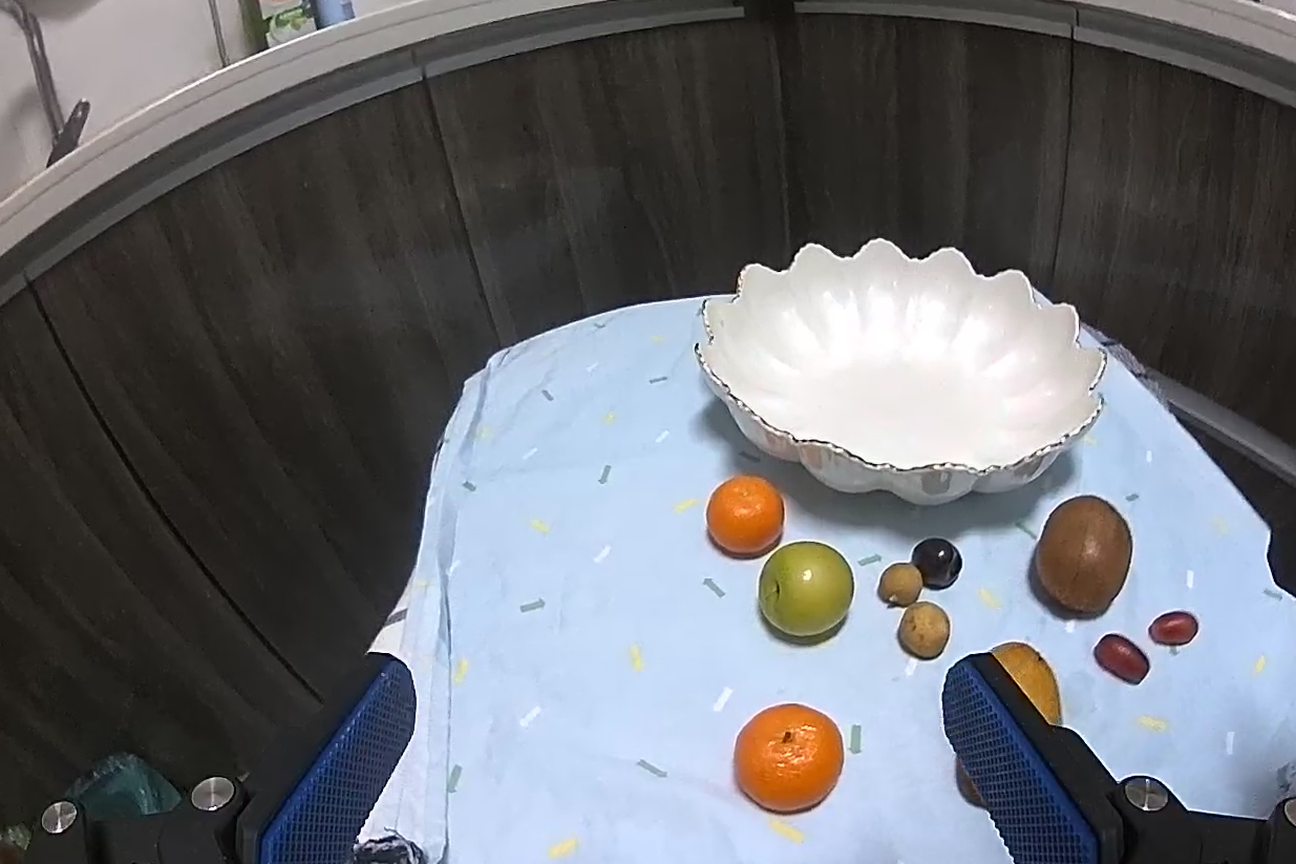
Is it wrong to say that the kiwi sits right of the green apple from the camera's point of view? -> No.
With left and right reversed by mistake, which of the kiwi or the green apple would be picked as 'the one on the left'? -> The kiwi.
